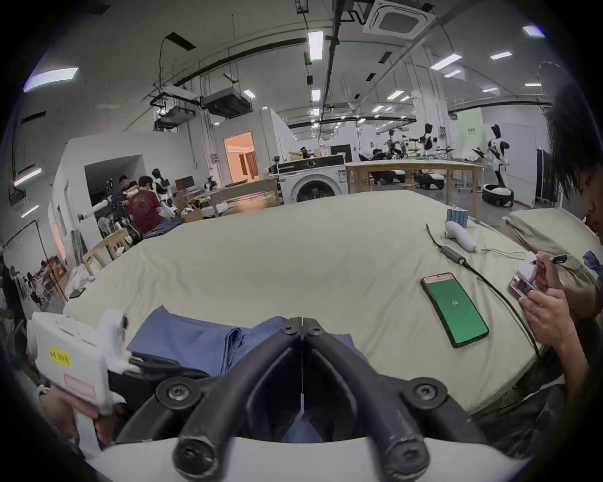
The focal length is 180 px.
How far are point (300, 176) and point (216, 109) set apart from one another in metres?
5.17

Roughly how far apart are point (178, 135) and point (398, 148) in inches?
279.91

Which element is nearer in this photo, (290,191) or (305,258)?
(305,258)

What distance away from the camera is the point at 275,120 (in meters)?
5.68

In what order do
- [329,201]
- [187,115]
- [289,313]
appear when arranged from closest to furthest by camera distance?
[289,313] < [329,201] < [187,115]

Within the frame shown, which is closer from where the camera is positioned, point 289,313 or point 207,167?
point 289,313

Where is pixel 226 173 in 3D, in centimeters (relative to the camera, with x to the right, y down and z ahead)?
(-283.3, -259.5, 610.2)

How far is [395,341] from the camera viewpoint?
212 millimetres

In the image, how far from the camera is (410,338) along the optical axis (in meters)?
0.21

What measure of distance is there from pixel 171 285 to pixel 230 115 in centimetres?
682.1

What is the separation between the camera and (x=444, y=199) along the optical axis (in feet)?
8.68

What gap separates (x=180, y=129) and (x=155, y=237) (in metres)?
6.38

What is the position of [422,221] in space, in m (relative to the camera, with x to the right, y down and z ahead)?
(0.458, -0.077, 0.572)

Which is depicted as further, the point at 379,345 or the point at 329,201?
the point at 329,201

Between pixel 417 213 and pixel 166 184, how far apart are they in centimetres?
448.2

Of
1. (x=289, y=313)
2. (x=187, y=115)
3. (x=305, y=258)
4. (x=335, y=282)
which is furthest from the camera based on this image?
(x=187, y=115)

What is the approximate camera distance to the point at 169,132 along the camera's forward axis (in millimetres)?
4164

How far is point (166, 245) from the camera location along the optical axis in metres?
0.81

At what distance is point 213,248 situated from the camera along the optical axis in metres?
0.65

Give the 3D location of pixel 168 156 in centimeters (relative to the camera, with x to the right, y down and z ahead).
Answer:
(-422.4, -270.5, 423.8)

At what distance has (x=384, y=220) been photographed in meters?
0.64

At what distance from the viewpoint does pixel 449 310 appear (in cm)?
21.9

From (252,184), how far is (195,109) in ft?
19.14
